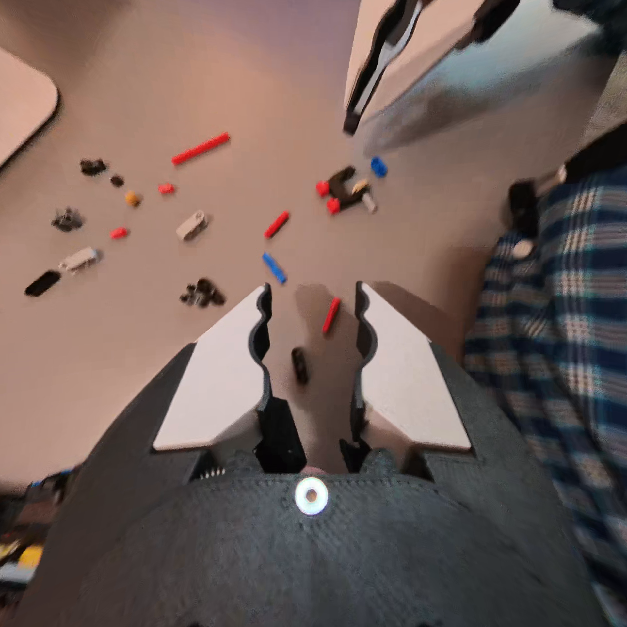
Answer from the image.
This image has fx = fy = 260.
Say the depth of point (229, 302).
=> 7.2 inches
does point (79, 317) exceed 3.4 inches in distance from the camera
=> Yep
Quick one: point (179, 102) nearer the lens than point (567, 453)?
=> Nope
